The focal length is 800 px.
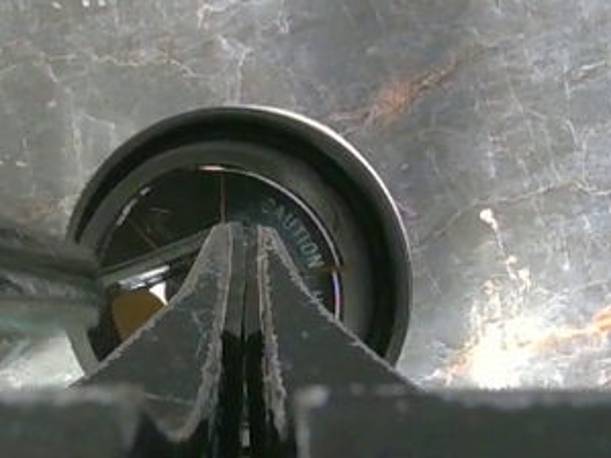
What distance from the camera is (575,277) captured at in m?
0.300

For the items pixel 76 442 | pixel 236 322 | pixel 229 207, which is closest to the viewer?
pixel 76 442

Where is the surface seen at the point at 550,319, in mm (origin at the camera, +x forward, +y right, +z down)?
(303, 89, 32)

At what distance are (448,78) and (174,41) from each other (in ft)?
0.364

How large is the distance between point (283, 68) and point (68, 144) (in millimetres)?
96

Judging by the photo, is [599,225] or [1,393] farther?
[599,225]

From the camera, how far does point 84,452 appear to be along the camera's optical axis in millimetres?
34

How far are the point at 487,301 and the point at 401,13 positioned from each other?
0.114m

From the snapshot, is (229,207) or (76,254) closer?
(76,254)

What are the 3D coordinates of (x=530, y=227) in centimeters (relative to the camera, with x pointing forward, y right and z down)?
(30.2, 8.3, -0.1)

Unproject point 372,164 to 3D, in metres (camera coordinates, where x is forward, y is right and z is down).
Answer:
(0.310, 0.026, -0.025)

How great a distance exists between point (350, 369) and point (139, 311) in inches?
4.60

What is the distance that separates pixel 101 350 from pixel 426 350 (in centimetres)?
15.0

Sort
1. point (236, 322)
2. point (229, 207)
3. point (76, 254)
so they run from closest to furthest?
point (236, 322) < point (76, 254) < point (229, 207)

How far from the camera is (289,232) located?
186 millimetres

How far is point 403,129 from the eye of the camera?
308 millimetres

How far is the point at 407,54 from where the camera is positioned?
30.6 centimetres

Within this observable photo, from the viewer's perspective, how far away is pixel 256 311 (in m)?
0.104

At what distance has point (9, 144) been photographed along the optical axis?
334 millimetres

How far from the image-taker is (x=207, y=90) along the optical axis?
31.9cm

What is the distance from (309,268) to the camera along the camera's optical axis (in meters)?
0.185

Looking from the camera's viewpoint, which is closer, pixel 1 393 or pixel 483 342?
pixel 1 393

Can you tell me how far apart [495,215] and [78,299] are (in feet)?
0.660
